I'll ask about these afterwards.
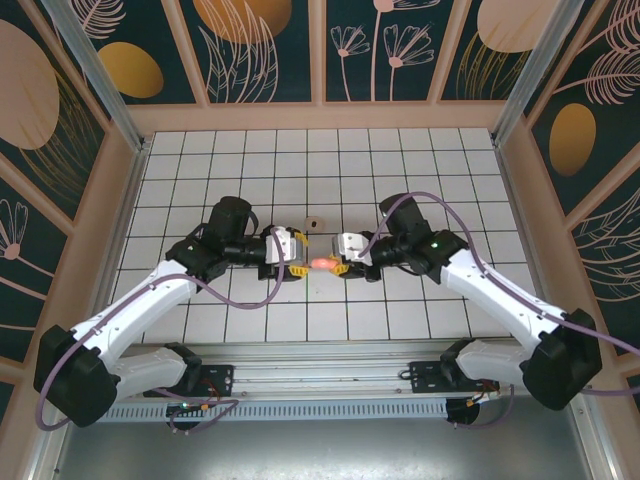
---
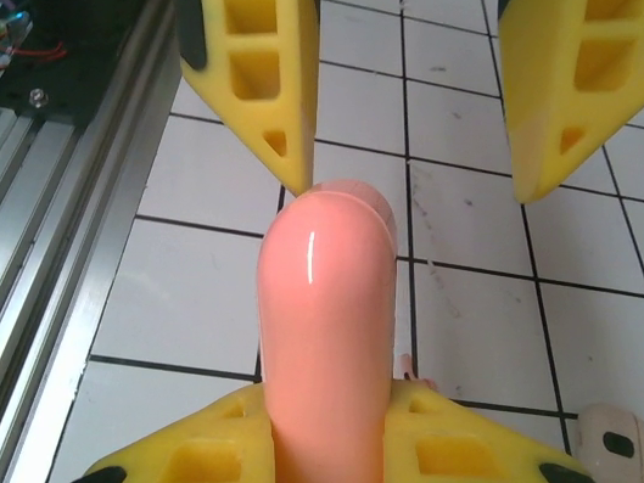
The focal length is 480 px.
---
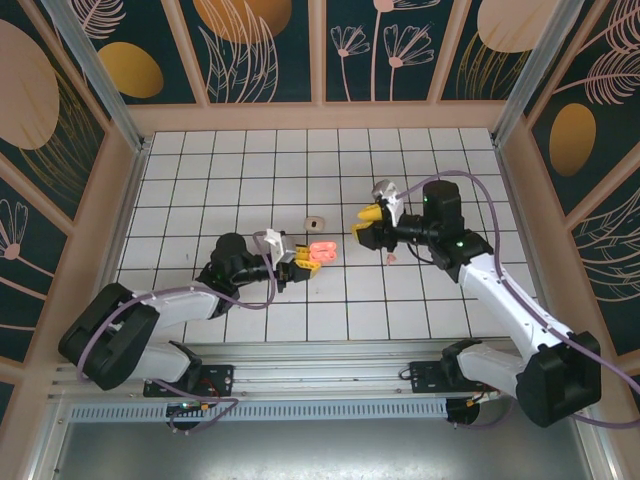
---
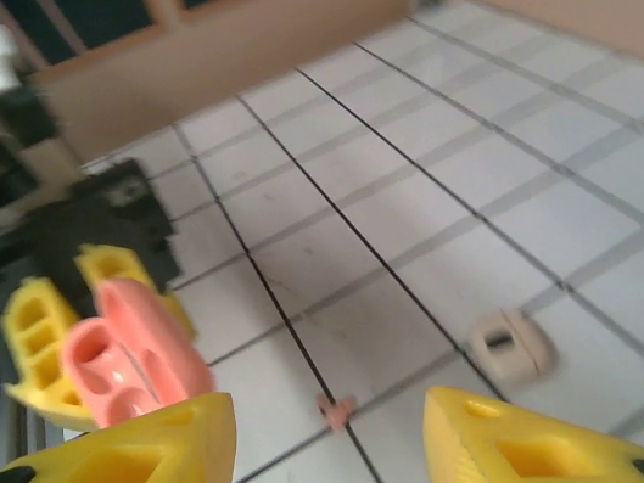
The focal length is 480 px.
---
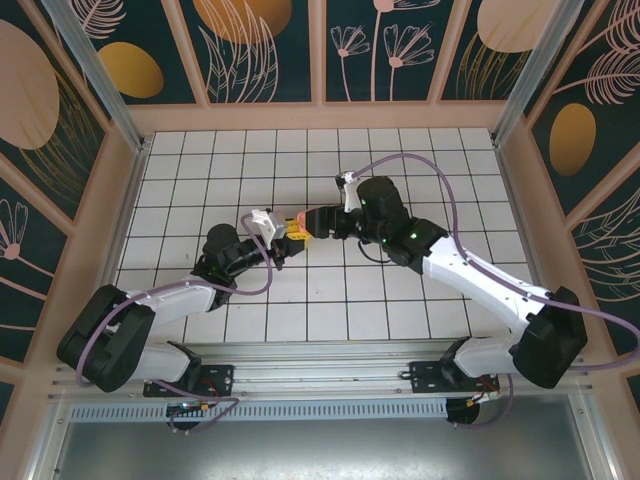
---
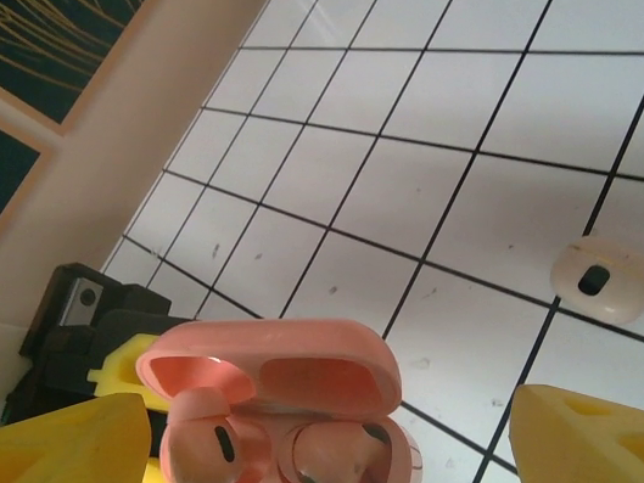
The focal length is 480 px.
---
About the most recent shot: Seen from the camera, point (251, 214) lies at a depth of 501 millimeters.
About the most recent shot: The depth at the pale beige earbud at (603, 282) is 276 millimeters.
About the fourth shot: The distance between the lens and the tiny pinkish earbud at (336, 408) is 337 millimeters.
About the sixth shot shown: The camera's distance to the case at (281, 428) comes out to 103 millimeters.
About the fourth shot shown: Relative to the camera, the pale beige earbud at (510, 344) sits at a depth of 328 millimeters.
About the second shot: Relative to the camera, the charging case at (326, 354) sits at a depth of 70 millimeters.
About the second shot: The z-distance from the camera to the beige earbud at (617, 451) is 285 millimeters.
